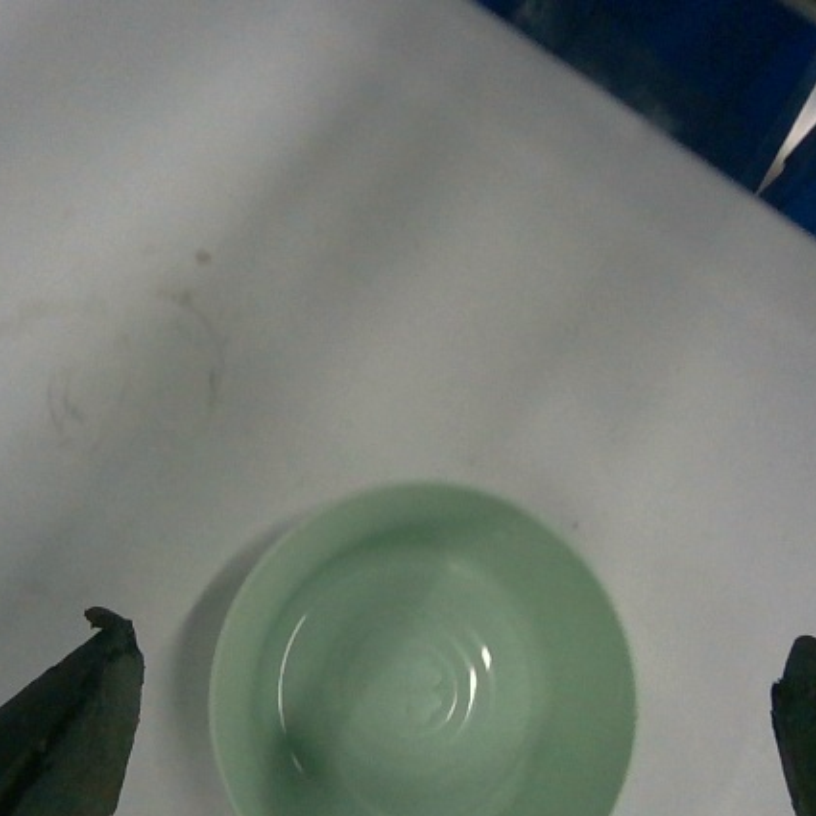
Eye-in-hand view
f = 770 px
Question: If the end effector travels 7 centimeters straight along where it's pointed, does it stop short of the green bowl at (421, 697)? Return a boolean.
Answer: True

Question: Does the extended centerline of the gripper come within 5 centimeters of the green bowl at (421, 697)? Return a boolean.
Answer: False

